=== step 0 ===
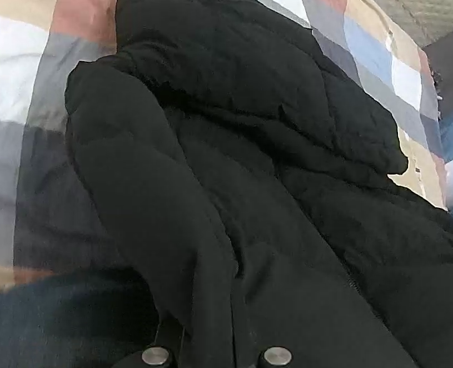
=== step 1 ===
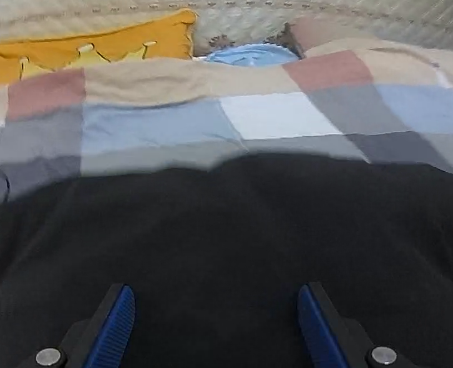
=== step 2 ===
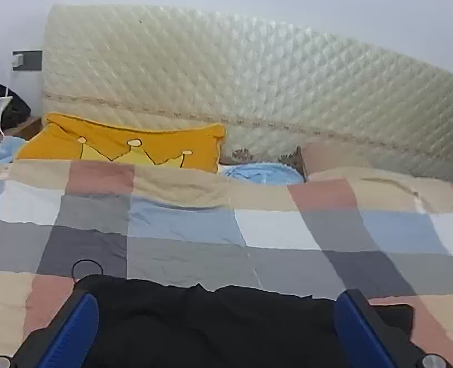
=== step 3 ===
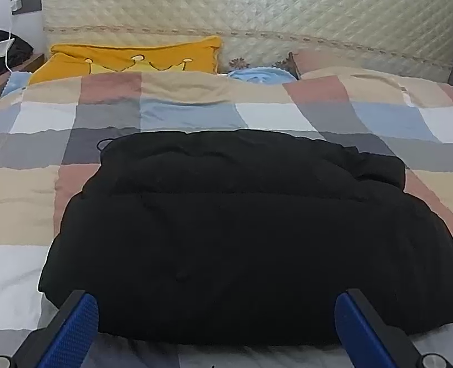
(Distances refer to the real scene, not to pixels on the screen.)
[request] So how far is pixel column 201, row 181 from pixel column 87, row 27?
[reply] 106.2 cm
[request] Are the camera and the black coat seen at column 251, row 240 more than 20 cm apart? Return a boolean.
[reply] True
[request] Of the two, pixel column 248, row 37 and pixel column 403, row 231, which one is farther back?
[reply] Pixel column 248, row 37
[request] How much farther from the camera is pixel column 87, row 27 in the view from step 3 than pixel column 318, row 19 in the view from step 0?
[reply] 25.1 cm
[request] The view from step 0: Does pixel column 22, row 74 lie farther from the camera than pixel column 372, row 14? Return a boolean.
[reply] False
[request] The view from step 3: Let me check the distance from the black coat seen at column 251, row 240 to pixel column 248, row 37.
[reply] 104.4 cm
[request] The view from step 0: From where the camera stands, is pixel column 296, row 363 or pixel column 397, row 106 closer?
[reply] Pixel column 296, row 363
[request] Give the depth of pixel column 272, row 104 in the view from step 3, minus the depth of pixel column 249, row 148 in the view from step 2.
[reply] -23.8 cm
